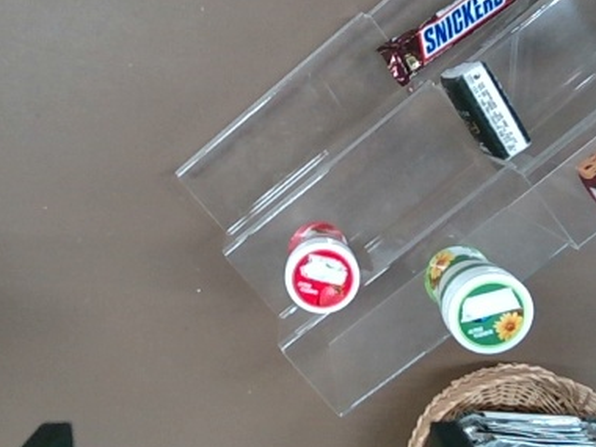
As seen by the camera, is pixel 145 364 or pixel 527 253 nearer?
pixel 527 253

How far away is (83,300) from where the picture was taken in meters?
0.610

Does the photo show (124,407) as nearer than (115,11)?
No

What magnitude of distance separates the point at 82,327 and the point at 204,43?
0.300 metres

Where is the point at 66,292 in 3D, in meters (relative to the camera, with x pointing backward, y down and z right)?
(-0.608, 0.067, -0.226)

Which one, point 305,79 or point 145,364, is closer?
point 305,79

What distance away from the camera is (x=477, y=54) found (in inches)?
21.37

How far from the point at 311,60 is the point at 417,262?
206 mm

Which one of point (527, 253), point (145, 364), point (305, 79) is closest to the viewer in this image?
point (527, 253)

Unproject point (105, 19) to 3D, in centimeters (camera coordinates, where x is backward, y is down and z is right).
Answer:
(-55.2, -18.2, -17.1)

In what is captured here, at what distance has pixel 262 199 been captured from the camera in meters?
0.585

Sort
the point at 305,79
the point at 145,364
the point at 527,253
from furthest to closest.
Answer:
the point at 145,364 > the point at 305,79 > the point at 527,253

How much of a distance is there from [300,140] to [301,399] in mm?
262

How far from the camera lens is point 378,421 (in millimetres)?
642

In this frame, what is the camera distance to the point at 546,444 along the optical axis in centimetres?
57.7

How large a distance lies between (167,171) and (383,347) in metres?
0.255

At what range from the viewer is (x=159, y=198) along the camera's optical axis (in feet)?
1.932

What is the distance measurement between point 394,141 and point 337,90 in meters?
0.071

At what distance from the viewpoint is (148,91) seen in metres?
0.565

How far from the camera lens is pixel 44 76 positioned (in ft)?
1.840

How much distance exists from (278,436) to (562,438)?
271mm

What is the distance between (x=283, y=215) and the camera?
0.576 metres

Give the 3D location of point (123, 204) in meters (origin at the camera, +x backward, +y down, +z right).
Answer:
(-0.589, -0.018, -0.166)
